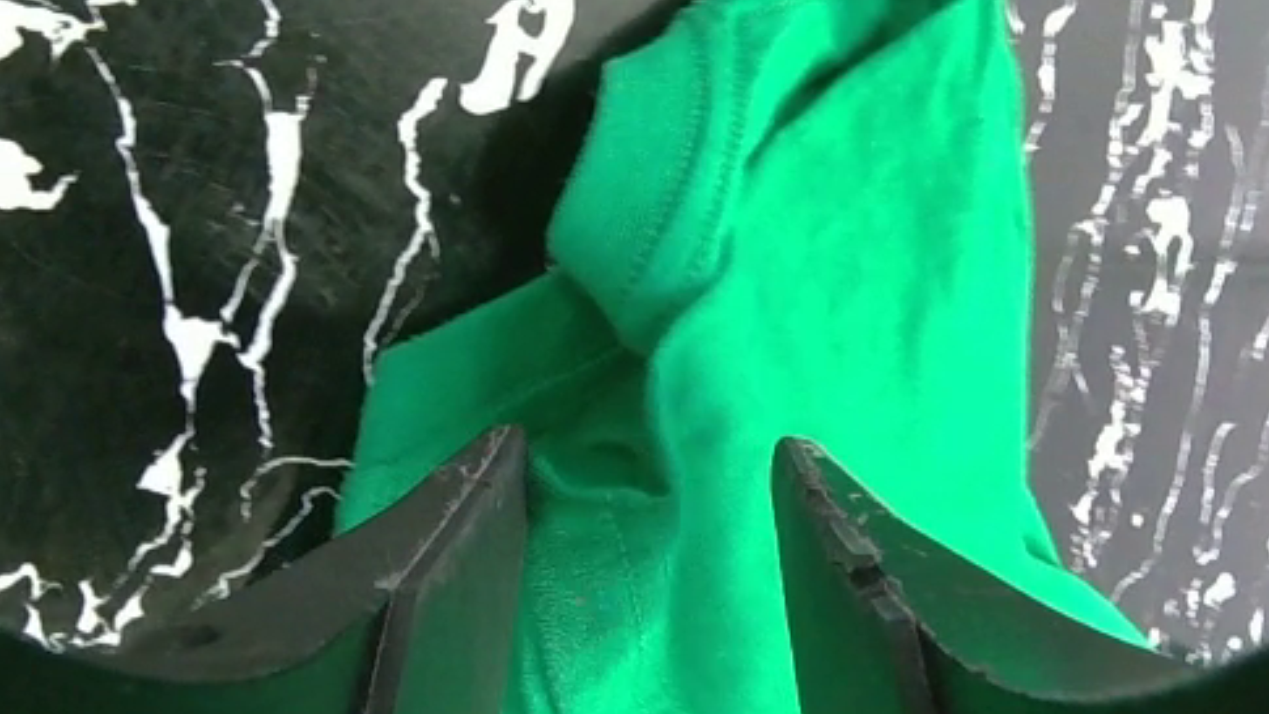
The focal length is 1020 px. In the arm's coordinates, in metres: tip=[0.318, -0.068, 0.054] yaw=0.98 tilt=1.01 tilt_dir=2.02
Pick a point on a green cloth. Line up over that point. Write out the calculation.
Green cloth: pixel (791, 236)
Where the gripper would land: (543, 445)
Gap right in the picture ≈ 0.052 m
Gap up in the picture ≈ 0.037 m
Picture right, in the arm's axes = (cos(yaw), sin(yaw)) = (cos(0.98), sin(0.98)) = (0.557, 0.830)
Picture up, in the arm's axes = (-sin(yaw), cos(yaw)) = (-0.830, 0.557)
Move = gap right × picture right + gap up × picture up = 0.052 × (0.557, 0.830) + 0.037 × (-0.830, 0.557) = (-0.002, 0.064) m
Goal = tip + move = (0.318, -0.068) + (-0.002, 0.064) = (0.316, -0.004) m
Length of the move = √((-0.002)² + 0.064²) = 0.064 m
Lined up before the move (within 0.02 m)? 0.064 ≥ 0.02, so no
